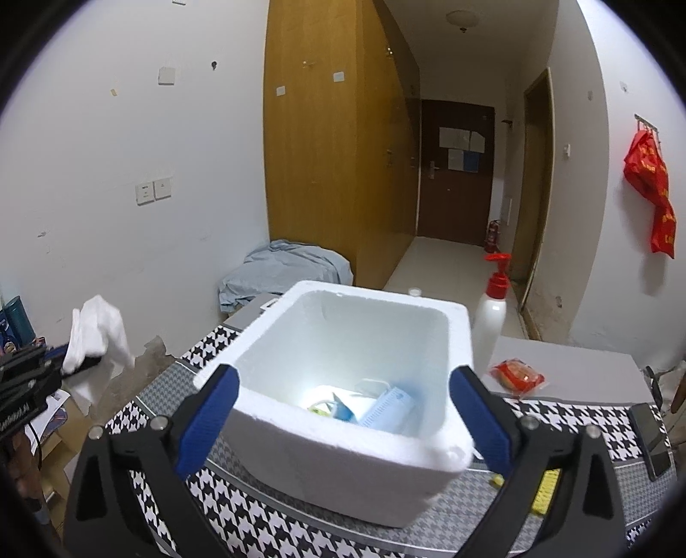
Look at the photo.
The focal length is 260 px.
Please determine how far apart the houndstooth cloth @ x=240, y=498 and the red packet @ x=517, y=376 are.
39.8 cm

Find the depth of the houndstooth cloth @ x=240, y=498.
19.8 cm

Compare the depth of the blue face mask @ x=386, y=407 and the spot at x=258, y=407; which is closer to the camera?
The spot at x=258, y=407

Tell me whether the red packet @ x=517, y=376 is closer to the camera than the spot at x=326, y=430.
No

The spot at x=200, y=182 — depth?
102.2 cm

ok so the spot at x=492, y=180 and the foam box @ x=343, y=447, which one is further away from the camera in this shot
The spot at x=492, y=180

